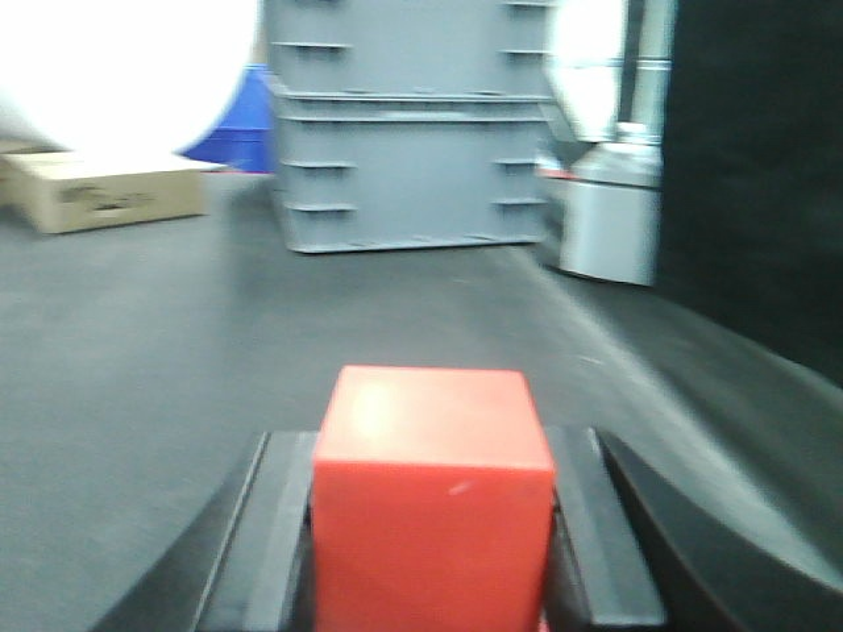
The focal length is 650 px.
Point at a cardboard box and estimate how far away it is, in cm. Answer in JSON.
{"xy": [112, 191], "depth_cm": 104.6}
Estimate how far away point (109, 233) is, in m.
1.028
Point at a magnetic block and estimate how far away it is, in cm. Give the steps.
Position in the image: (432, 494)
Edge pixels: (311, 499), (553, 499)
Span in pixels = 553 − 311 = 242 px
Real span ≈ 3.3 cm
Distance = focal length × real span ÷ span in pixels = 650 × 3.3 ÷ 242 = 8.9 cm
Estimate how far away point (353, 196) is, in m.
0.943
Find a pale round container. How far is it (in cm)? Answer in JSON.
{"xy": [613, 217], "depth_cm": 87.7}
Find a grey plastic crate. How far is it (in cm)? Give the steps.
Position in the image: (408, 125)
Edge pixels: (411, 100), (411, 246)
Span in pixels = 246 − 100 = 146 px
Real span ≈ 21.4 cm
Distance = focal length × real span ÷ span in pixels = 650 × 21.4 ÷ 146 = 95.3 cm
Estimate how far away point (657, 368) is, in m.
0.675
